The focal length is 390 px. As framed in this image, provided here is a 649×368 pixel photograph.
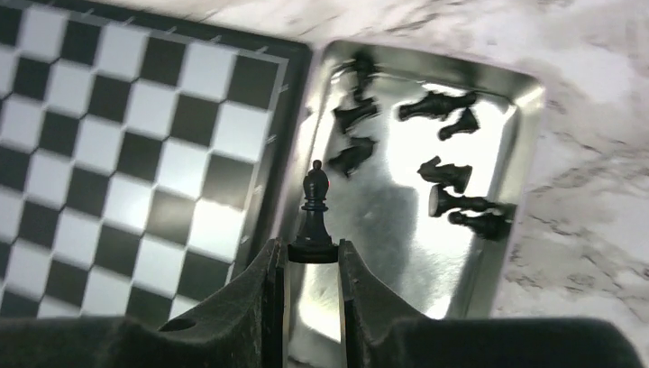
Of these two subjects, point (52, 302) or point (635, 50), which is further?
point (52, 302)

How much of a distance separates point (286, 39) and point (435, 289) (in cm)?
17.7

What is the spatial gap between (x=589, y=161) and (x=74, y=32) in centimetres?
33.6

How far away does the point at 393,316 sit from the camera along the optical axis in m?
0.075

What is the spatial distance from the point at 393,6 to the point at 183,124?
0.151m

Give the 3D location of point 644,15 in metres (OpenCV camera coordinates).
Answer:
(0.181, -0.095, 0.220)

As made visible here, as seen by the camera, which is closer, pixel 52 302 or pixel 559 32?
pixel 559 32

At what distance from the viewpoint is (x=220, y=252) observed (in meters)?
0.243

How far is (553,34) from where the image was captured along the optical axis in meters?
0.228

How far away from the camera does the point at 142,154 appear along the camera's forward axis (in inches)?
10.02

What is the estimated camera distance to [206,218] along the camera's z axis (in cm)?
24.6

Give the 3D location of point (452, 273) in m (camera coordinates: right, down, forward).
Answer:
(0.077, 0.054, 0.232)

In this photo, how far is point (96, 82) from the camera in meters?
0.262

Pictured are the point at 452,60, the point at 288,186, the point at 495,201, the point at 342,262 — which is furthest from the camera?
the point at 288,186

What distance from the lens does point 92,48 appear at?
0.263 m

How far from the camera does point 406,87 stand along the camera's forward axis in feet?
0.787

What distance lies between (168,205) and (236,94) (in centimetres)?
8.3

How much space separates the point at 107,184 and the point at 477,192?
0.235m

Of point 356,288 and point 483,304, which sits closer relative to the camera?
point 356,288

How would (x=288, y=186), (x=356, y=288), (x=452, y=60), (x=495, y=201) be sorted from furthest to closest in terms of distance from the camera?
(x=288, y=186) → (x=495, y=201) → (x=452, y=60) → (x=356, y=288)

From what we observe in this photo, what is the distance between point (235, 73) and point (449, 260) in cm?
17.3

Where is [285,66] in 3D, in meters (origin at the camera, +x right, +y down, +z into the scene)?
(-0.024, -0.071, 0.240)

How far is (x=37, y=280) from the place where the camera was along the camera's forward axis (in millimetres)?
266
